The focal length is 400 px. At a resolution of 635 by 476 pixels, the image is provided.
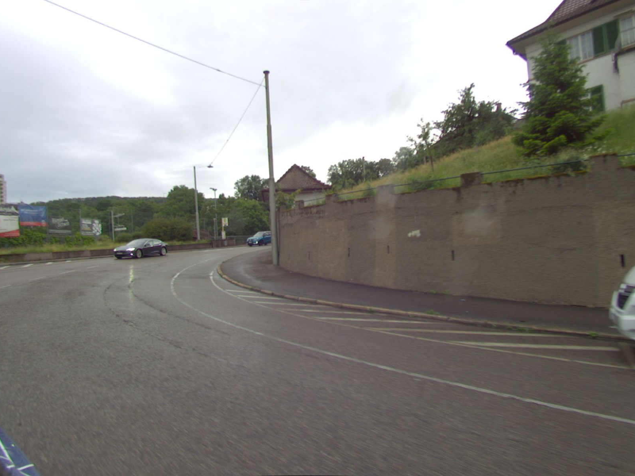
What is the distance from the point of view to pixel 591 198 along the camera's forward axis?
9.33 meters

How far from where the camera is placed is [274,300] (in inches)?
498

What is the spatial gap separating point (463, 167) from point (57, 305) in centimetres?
1531

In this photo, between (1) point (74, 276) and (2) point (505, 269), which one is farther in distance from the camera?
(1) point (74, 276)

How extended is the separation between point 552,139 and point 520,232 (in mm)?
5347

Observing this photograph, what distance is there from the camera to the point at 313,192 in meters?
24.3

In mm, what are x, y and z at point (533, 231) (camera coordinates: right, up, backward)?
(5383, 144, -10037)

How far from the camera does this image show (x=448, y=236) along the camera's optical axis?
1153cm

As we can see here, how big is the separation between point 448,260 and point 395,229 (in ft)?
6.88

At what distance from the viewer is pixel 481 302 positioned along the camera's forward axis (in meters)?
10.5

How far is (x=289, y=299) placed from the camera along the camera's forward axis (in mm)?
12443

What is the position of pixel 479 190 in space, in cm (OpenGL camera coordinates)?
(444, 126, -1096)

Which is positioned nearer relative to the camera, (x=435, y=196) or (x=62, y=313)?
(x=62, y=313)

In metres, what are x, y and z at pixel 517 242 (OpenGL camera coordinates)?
(5.12, -0.10, -10.29)

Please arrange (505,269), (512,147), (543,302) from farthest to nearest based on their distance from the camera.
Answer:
(512,147), (505,269), (543,302)

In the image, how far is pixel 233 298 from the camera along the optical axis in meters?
13.2

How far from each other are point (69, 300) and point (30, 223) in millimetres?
33676

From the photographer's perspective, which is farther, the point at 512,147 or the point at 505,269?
the point at 512,147

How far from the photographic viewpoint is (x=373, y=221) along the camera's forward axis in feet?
45.0

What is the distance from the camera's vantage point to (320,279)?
16061 mm

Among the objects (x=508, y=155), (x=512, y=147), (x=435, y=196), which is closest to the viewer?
(x=435, y=196)

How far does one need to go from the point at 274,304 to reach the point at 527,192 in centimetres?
751

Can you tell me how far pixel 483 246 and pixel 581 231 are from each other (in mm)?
2232
